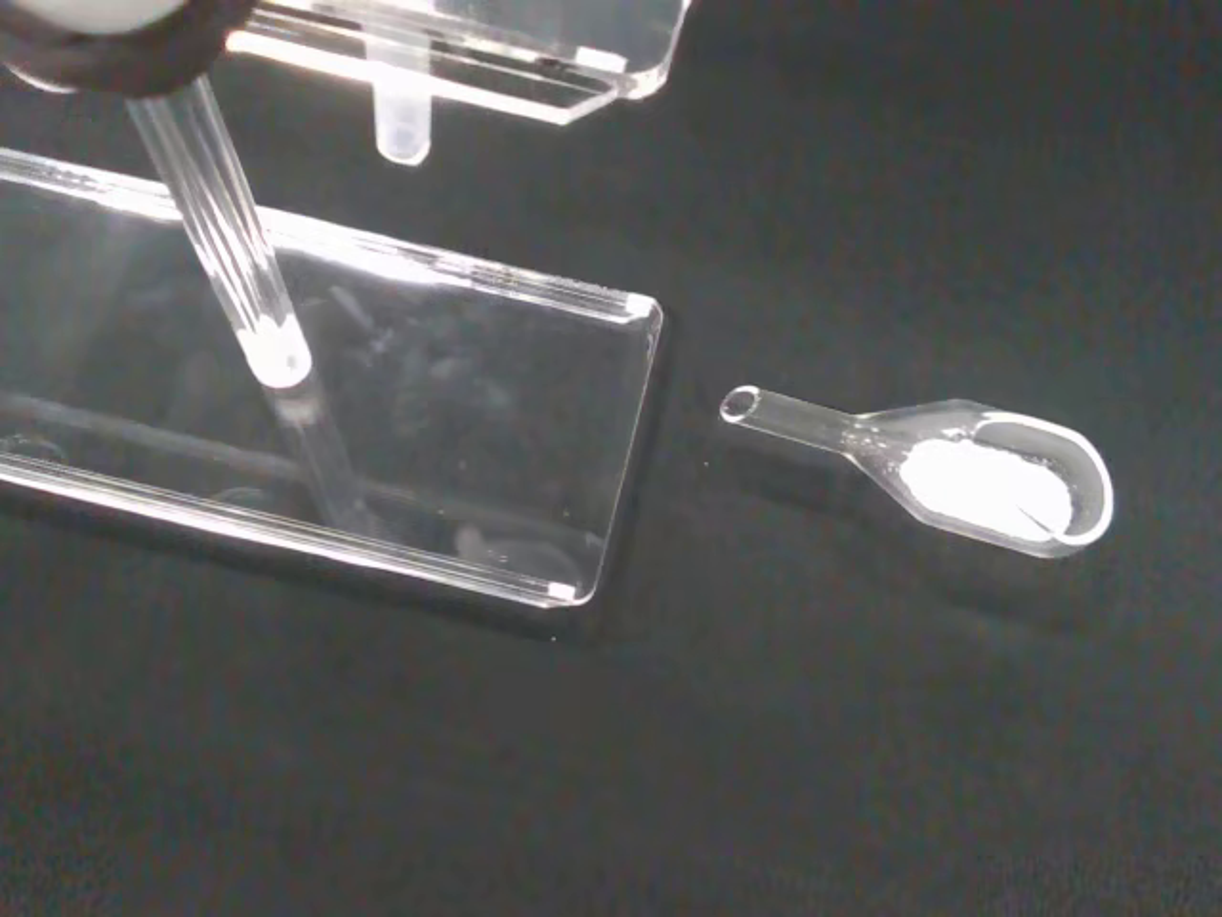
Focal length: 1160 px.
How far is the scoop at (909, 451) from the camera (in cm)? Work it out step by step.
Physical size ~ 10.7 cm
Opposite edges: (725, 398), (1111, 509)
Size in the image = sqrt((1111 - 725)**2 + (509 - 398)**2) = 402 px
Depth = focal length * physical size / size in the image = 1160 * 10.7 / 402 = 30.9 cm
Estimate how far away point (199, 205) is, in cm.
25.3
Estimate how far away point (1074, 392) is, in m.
0.343
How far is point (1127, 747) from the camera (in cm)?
30.1
